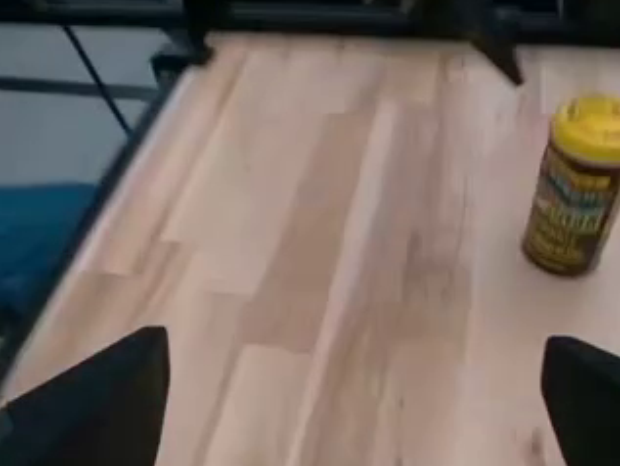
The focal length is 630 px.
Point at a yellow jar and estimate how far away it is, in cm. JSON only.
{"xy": [585, 186], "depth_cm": 34.2}
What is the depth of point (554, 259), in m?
0.392
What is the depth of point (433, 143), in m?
0.498
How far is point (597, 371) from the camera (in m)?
0.090
